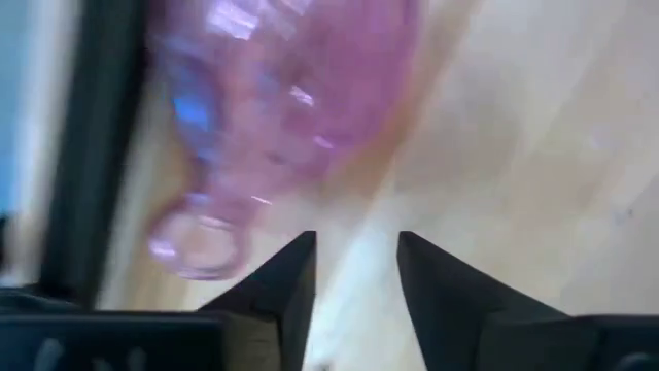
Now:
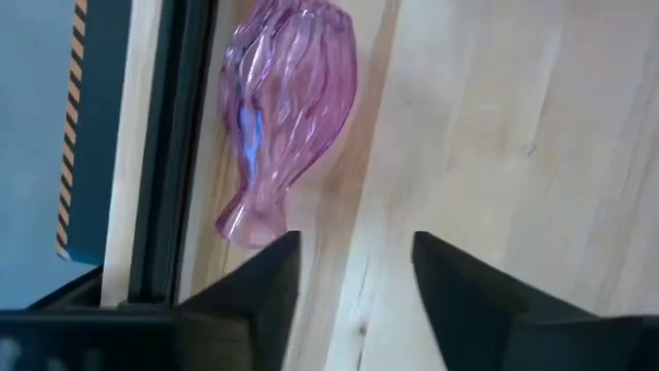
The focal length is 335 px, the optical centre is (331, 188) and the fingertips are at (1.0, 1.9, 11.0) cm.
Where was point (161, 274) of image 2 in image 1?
[75, 270]
